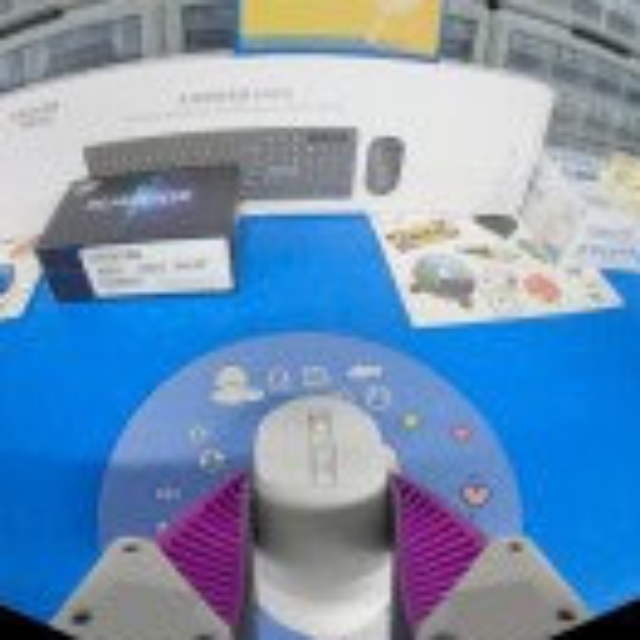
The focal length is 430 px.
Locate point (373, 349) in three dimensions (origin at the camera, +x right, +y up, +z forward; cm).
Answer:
(3.3, -1.8, 26.0)

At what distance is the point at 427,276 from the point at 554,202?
14.6 cm

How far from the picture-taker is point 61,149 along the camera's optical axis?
10.94 inches

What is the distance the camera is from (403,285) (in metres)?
0.304

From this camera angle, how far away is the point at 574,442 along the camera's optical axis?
0.222m

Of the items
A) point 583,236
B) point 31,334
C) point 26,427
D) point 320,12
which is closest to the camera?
point 26,427

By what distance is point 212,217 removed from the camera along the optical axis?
26.7 centimetres

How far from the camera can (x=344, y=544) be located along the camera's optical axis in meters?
0.131

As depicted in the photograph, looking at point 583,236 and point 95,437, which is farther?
point 583,236

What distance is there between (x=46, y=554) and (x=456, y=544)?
0.647ft

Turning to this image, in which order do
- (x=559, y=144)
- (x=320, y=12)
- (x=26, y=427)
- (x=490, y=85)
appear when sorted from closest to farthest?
(x=26, y=427), (x=320, y=12), (x=490, y=85), (x=559, y=144)

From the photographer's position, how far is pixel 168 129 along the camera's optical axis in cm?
28.5

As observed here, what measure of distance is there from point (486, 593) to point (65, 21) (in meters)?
0.442

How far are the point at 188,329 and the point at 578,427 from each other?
0.854 feet

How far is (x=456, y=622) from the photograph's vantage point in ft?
0.222

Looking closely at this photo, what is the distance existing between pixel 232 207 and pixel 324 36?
13.8cm

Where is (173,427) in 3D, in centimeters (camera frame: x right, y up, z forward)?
(-7.9, -5.8, 21.7)

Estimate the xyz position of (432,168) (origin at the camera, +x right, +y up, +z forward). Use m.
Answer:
(0.094, 0.126, 0.334)

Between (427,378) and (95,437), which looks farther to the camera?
(427,378)

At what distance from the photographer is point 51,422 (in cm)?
21.4

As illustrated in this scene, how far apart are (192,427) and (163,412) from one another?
2.0cm

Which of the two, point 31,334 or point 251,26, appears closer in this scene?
point 251,26

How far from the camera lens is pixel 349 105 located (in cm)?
28.7
